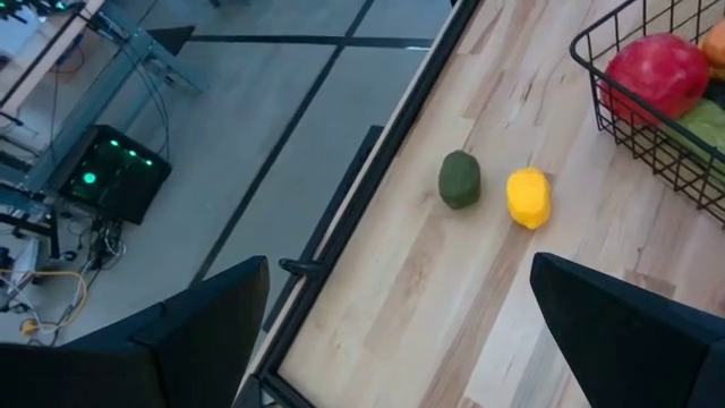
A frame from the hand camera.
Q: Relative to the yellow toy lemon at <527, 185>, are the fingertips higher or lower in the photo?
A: lower
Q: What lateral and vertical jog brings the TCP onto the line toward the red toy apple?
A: right by 0.270 m, then up by 0.063 m
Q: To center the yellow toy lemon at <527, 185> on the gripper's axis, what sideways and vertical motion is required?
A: right by 0.165 m, then down by 0.058 m
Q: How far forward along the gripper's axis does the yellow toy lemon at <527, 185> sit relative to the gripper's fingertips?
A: 0.289 m
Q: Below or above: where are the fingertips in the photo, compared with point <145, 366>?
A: above
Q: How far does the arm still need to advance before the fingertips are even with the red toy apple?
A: 0.278 m
